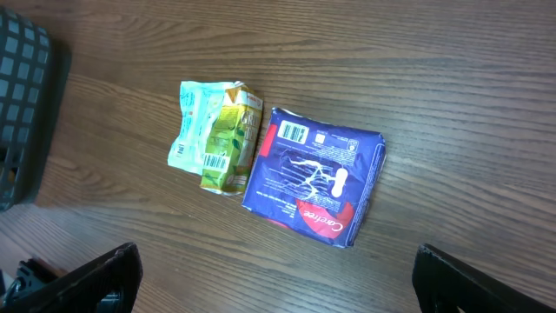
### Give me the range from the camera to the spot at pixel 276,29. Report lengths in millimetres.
388 millimetres

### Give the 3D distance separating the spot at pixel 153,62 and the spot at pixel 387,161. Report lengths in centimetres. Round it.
40 centimetres

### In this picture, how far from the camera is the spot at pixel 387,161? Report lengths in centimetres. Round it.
32 centimetres

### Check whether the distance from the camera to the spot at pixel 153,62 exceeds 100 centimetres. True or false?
False

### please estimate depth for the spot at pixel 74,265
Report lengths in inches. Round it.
20 inches

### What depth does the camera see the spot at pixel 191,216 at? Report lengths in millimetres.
415 millimetres

